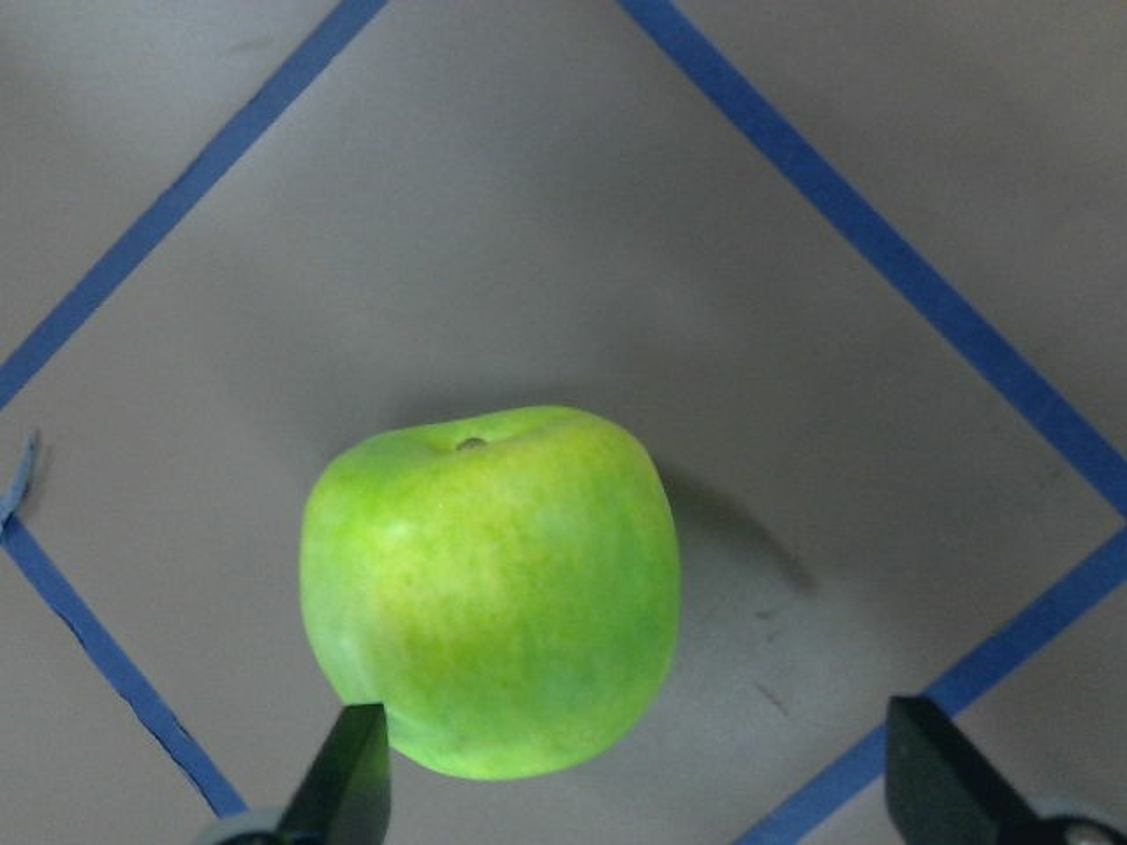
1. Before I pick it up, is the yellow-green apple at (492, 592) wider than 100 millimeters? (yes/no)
no
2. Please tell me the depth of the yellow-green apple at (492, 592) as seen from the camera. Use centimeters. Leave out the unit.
14.5
